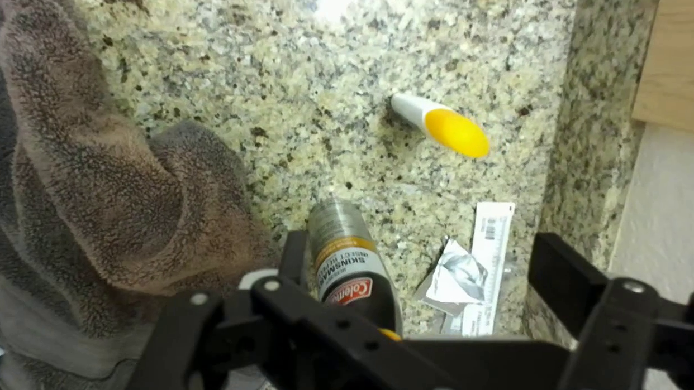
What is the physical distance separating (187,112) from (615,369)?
32.6 centimetres

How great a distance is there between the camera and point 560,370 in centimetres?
8.6

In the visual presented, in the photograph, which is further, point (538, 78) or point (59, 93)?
point (538, 78)

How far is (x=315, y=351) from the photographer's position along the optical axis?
90 millimetres

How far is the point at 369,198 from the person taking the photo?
38.2 centimetres

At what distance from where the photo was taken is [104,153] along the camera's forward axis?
0.834 feet

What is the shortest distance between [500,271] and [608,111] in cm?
18.5

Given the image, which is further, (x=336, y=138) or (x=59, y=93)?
(x=336, y=138)

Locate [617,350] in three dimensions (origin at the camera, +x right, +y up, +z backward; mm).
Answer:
(55, -32, -84)

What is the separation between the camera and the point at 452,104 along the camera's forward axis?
35.9 cm

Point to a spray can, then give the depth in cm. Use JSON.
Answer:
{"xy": [352, 268], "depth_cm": 26.6}

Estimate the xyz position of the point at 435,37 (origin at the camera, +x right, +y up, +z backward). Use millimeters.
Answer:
(72, 129, -335)

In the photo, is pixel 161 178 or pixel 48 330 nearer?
pixel 161 178

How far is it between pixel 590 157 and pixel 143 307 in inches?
15.11

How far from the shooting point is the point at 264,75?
0.33 metres

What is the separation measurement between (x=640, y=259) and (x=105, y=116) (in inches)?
15.99

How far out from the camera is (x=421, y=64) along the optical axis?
0.34 m

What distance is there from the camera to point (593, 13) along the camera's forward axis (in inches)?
12.82
